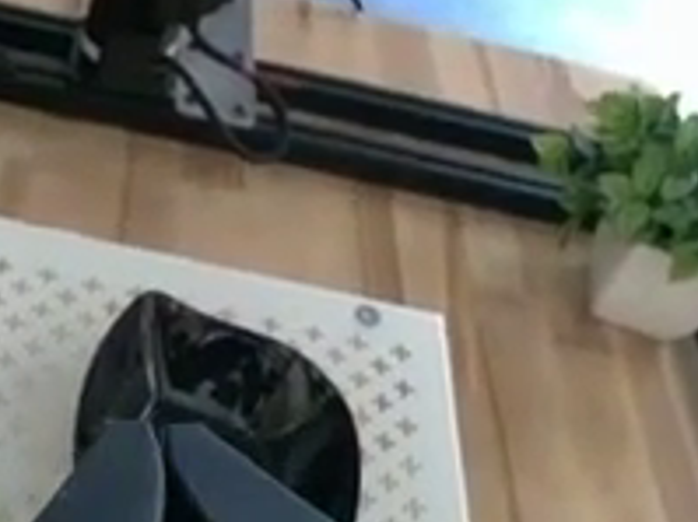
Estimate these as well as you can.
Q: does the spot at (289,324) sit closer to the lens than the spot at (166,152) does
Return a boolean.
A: true
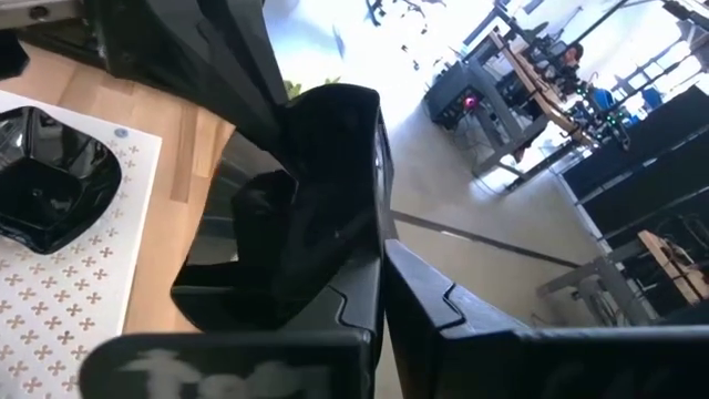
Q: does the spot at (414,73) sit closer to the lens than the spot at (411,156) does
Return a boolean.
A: false
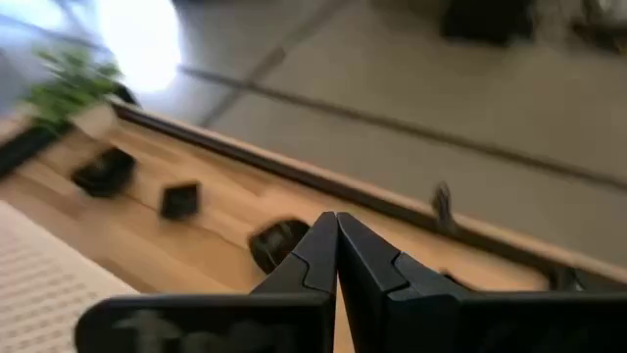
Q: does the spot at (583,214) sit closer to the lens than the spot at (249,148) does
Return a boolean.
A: false
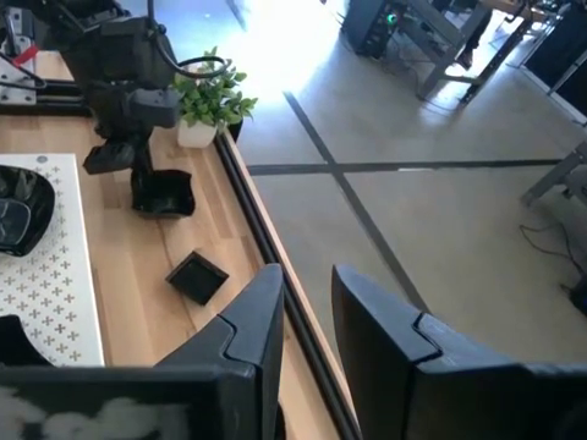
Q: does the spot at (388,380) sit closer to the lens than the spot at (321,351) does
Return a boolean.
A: true
